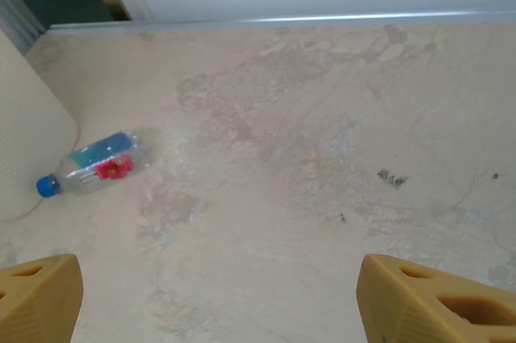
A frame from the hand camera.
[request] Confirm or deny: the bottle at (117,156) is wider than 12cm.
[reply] No.
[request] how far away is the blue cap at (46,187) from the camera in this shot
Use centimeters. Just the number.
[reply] 51.7
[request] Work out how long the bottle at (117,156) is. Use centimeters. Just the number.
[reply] 16.0
